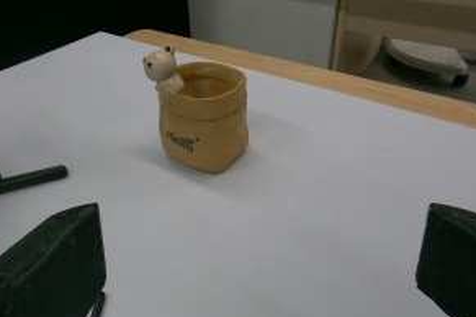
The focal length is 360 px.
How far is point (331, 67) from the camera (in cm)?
152.5
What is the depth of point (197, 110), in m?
0.28
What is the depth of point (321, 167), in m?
0.33
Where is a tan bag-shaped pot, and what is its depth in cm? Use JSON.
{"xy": [203, 128], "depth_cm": 29.5}
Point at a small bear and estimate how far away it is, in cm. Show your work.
Position in the image: (157, 61)
Opposite edges: (157, 50), (167, 88)
Size in pixels = √((167 - 157)² + (88 - 50)²) = 39 px
Physical size ≈ 3.0 cm
Depth = focal length · physical size / size in pixels = 360 · 3.0 / 39 = 27.7 cm
